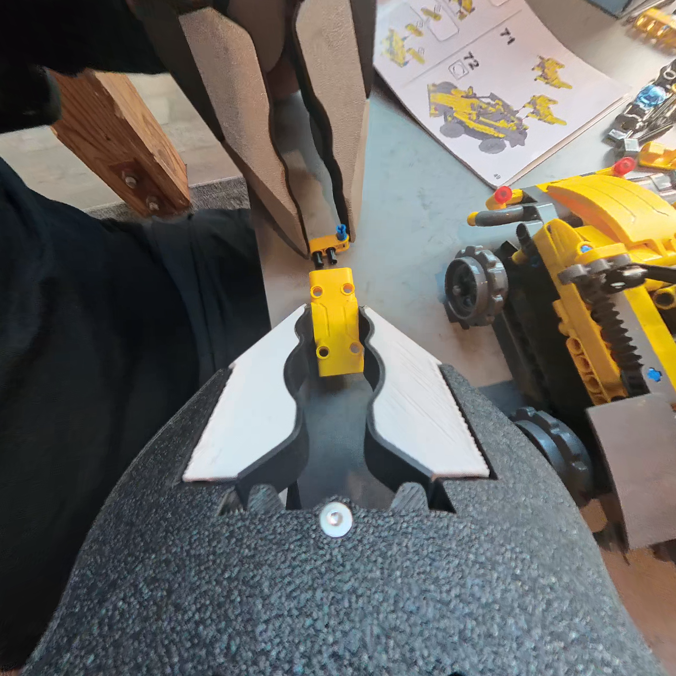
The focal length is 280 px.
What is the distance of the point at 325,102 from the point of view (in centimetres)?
12.8

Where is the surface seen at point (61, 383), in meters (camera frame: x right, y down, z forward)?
(-0.155, 0.026, 0.159)

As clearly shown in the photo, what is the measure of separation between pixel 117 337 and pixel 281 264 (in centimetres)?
13.2

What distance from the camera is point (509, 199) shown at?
144 millimetres

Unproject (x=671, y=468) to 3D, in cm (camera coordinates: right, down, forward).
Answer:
(9.7, 3.8, 8.2)

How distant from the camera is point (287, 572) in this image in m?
0.04

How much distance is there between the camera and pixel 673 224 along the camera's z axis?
4.37 inches

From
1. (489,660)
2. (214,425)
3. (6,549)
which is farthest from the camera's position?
(6,549)

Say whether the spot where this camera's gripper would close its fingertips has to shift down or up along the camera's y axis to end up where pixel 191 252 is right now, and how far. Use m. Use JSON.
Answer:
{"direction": "up", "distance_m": 0.073}

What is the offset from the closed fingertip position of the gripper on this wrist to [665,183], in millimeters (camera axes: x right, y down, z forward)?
(194, -77, 14)

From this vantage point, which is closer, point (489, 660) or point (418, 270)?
point (489, 660)

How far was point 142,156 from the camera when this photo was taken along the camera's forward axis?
0.80 m

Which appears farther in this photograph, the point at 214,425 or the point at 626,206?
the point at 626,206

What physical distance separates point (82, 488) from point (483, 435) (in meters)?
0.22

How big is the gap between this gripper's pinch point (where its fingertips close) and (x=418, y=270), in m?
0.06

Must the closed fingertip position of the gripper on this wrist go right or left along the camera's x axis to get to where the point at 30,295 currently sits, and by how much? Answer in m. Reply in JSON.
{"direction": "left", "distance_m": 0.170}

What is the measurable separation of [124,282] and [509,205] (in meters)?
0.28

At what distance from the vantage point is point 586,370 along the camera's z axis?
0.378ft

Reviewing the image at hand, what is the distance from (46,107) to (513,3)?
1.301 feet

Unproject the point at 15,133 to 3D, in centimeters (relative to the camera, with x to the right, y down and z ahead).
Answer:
(-127.7, -80.9, 112.4)

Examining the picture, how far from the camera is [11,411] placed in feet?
0.46

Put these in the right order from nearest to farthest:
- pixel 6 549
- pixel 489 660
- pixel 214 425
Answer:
pixel 489 660 < pixel 214 425 < pixel 6 549

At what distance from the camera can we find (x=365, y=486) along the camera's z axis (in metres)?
0.14

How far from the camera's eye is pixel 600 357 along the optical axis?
10.7 centimetres

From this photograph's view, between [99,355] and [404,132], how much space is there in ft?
0.82

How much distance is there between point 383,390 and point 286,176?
0.12 m

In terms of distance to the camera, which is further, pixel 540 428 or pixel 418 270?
pixel 418 270
